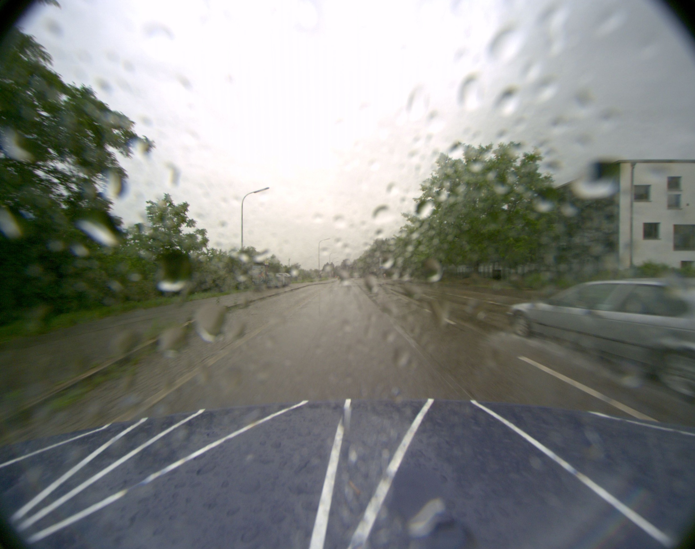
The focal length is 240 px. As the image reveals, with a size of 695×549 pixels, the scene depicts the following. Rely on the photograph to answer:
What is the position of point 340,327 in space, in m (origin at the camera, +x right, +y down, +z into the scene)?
(-0.26, 1.56, 7.51)

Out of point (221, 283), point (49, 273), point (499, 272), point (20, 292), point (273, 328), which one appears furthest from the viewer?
point (499, 272)

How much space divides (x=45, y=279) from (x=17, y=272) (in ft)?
6.19

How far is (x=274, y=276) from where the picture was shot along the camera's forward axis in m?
25.2

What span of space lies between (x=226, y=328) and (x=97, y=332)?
10.3 feet

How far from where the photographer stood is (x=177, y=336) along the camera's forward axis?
628 cm

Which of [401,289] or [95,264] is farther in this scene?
[401,289]

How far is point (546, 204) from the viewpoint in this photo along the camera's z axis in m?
22.8

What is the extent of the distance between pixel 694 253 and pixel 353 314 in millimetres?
29600

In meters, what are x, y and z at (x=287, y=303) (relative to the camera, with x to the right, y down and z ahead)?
(-3.59, 1.54, 14.17)

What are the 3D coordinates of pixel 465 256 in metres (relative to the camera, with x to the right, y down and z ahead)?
(14.86, -2.59, 31.25)

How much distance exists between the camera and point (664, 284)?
443 inches

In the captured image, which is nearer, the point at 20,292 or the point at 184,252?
the point at 20,292

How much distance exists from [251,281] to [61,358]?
23.1 metres

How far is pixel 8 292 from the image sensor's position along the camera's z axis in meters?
8.96

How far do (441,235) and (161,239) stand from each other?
2450 cm

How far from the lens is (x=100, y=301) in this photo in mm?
12438

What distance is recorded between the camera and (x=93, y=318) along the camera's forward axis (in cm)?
771

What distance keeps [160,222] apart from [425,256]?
3246cm

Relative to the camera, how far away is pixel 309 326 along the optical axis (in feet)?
25.5

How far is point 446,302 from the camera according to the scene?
1340cm

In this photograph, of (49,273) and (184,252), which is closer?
(49,273)

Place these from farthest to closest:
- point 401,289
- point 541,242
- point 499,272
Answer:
1. point 499,272
2. point 541,242
3. point 401,289
